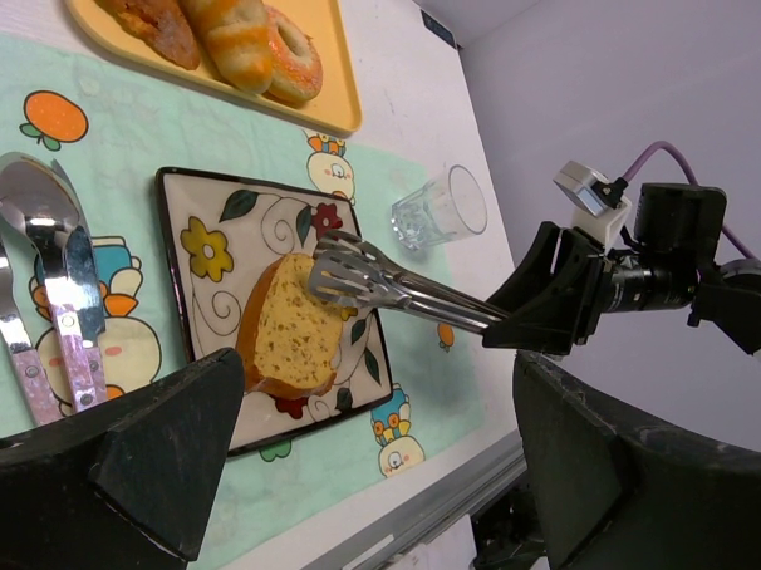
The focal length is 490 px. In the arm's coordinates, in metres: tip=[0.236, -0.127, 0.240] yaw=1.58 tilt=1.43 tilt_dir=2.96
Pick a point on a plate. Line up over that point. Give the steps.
Plate: pixel (239, 222)
Where the gripper would land: (69, 442)
Gap right in the picture ≈ 0.074 m
Gap up in the picture ≈ 0.183 m
Picture right, in the arm's axes = (cos(yaw), sin(yaw)) = (cos(1.58), sin(1.58)) = (-0.009, 1.000)
Picture up, in the arm's axes = (-sin(yaw), cos(yaw)) = (-1.000, -0.009)
Move = gap right * picture right + gap up * picture up = 0.074 * (-0.009, 1.000) + 0.183 * (-1.000, -0.009) = (-0.184, 0.072) m
New position = tip + move = (0.236, -0.127) + (-0.184, 0.072) = (0.052, -0.055) m
Distance to move = sqrt((-0.184)^2 + 0.072^2) = 0.198 m
Already lined up (within 0.02 m)? 0.198 >= 0.02, so no
